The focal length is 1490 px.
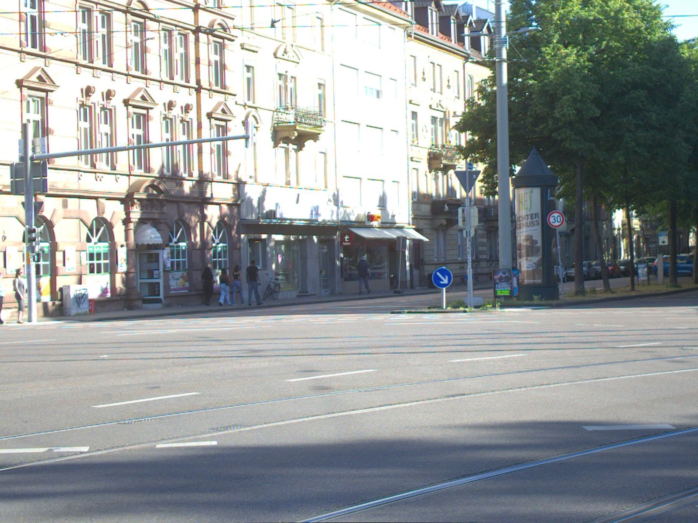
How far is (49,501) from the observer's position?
9067mm

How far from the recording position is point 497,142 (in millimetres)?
57732

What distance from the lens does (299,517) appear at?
27.6ft

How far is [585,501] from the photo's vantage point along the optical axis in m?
8.78

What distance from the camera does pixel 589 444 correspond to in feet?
36.6

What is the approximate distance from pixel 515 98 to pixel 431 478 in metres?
40.7

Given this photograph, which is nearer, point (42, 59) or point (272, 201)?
point (42, 59)

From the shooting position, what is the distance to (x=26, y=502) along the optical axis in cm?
900

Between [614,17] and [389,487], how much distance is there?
47989 millimetres

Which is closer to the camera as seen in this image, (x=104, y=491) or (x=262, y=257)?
(x=104, y=491)

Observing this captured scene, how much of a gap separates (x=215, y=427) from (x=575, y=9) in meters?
45.5

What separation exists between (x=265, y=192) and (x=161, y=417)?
52818 millimetres

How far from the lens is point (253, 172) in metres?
65.8

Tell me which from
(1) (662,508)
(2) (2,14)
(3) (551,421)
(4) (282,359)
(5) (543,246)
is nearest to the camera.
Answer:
(1) (662,508)

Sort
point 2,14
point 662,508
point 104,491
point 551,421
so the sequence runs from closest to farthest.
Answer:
point 662,508
point 104,491
point 551,421
point 2,14

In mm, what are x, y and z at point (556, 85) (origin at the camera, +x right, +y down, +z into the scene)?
(7601, -6436, 54891)

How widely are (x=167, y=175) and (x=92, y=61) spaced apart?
644 cm

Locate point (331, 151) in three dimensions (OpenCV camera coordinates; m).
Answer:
(-0.86, -5.38, 73.82)

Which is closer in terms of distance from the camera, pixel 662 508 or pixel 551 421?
pixel 662 508

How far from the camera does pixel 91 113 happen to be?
5384cm

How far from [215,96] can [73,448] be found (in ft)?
170

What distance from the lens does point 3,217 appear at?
4855 centimetres

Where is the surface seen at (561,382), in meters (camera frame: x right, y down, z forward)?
(2.32, 1.31, 16.32)
